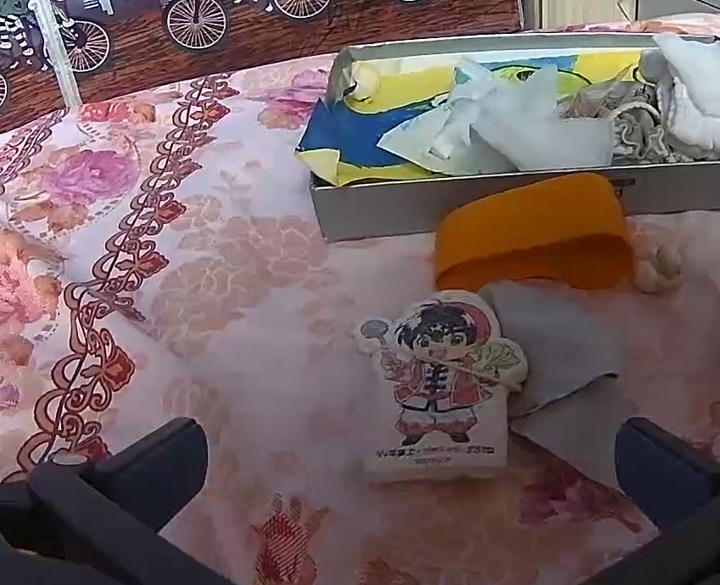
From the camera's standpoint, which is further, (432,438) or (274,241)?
(274,241)

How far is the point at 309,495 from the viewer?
22.8 centimetres

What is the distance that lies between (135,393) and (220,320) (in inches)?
2.33

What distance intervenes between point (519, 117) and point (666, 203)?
0.333ft

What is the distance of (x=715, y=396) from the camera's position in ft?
0.76

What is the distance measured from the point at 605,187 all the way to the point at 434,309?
0.11 m

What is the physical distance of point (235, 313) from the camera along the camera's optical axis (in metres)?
0.32

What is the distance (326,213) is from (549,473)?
193mm

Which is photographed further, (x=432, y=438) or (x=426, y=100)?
(x=426, y=100)

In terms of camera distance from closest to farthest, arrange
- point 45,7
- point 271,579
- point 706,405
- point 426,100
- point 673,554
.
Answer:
1. point 673,554
2. point 271,579
3. point 706,405
4. point 426,100
5. point 45,7

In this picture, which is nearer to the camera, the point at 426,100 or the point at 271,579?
the point at 271,579

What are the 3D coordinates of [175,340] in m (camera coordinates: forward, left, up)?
(0.302, 0.090, -0.024)

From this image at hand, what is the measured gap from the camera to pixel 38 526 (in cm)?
8.3

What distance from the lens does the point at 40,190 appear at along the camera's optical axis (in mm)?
449

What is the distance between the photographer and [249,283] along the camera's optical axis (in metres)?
0.33

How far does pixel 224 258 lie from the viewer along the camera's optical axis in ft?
1.16

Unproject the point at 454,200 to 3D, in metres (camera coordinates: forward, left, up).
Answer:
(0.341, -0.051, 0.050)

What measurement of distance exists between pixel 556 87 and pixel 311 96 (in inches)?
8.88

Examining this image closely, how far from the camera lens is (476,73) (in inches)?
16.06

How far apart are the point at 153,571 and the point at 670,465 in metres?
0.09

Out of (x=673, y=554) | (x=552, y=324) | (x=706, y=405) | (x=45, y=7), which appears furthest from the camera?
(x=45, y=7)

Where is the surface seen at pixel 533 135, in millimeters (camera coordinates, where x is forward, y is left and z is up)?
(350, -99, 91)

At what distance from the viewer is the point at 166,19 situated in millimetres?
918
